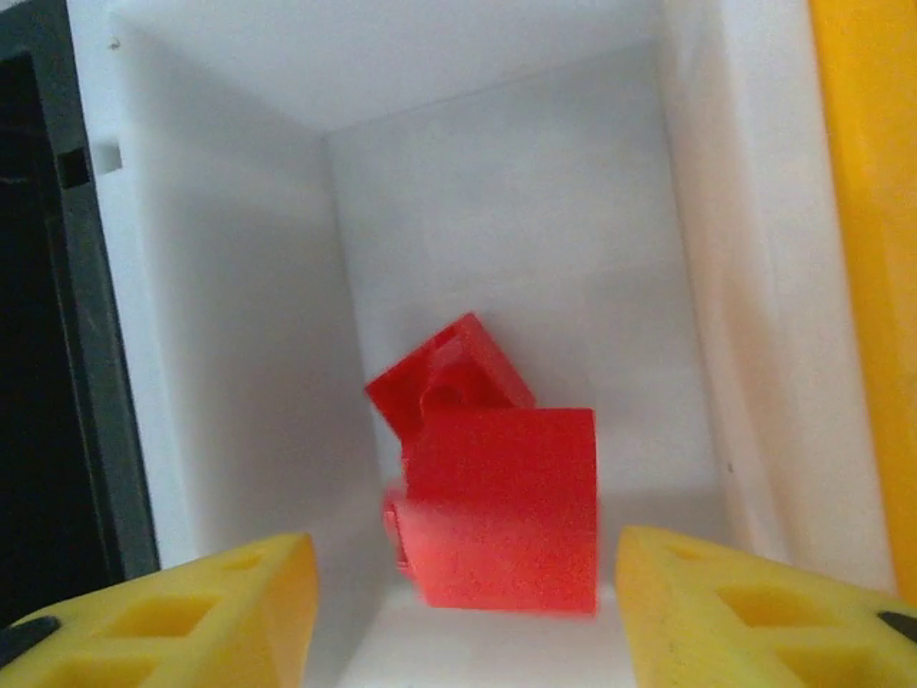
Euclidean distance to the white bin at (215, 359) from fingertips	2.5 in
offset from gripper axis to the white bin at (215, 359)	2.0 in left; 0.8 in up
